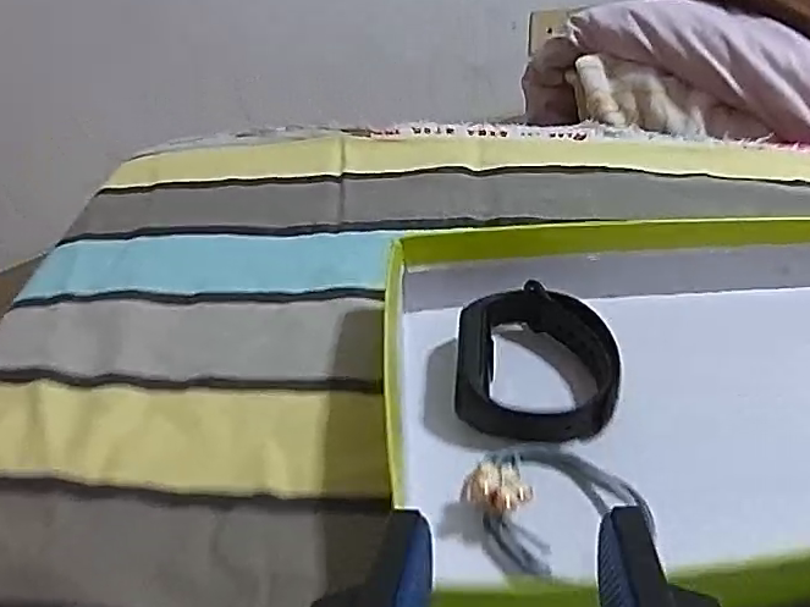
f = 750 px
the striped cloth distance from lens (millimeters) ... 217
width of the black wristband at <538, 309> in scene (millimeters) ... 52
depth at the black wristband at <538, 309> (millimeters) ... 266
